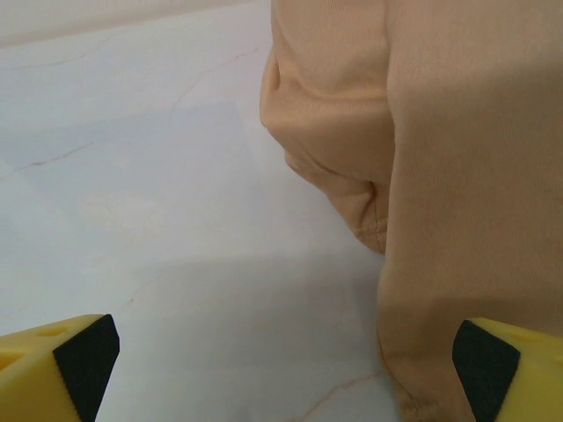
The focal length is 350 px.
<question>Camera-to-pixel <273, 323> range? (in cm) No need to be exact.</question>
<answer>approximately 16 cm</answer>
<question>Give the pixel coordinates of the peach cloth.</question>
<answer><422, 176></answer>
